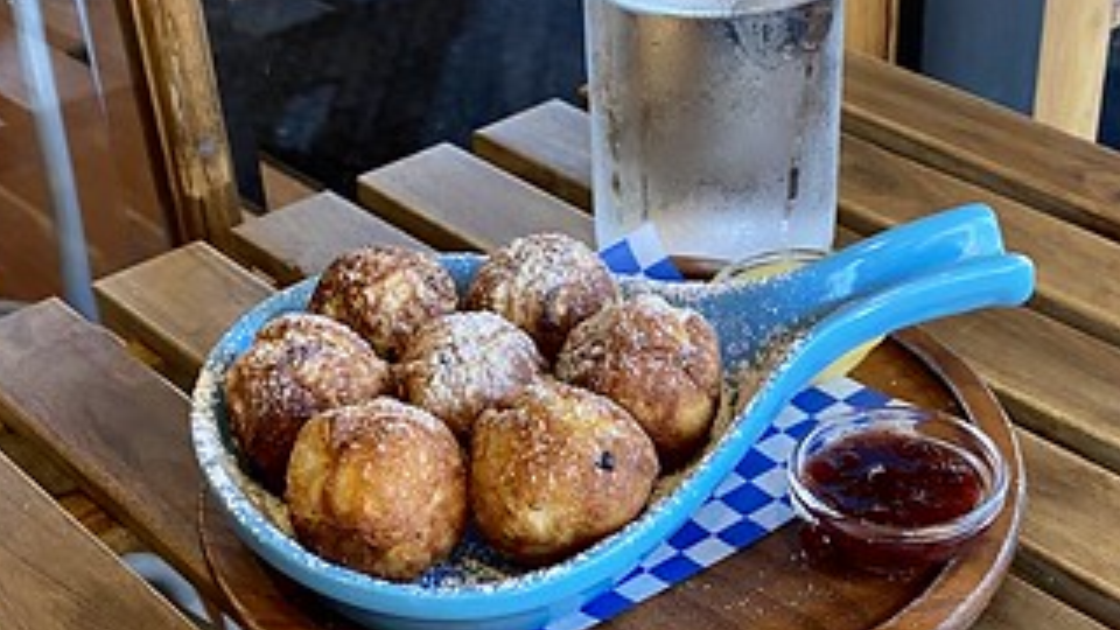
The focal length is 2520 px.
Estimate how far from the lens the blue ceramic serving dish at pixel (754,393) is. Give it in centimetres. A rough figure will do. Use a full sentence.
The blue ceramic serving dish at pixel (754,393) sits 70 cm from the camera.
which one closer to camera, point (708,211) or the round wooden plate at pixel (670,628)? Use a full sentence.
Comparing how far point (708,211) and the round wooden plate at pixel (670,628) are from the camera, the nearer is the round wooden plate at pixel (670,628).
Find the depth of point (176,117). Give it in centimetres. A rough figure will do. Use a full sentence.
The estimated depth of point (176,117) from the camera is 98 cm.
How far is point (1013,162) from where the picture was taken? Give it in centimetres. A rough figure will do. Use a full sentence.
The estimated depth of point (1013,162) from the camera is 95 cm.
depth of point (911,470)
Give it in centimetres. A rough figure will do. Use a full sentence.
The distance between the lens and point (911,470) is 70 cm.
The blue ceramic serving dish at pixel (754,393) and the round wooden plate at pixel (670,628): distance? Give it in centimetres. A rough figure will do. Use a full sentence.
From the blue ceramic serving dish at pixel (754,393) to the round wooden plate at pixel (670,628) it is 7 cm.
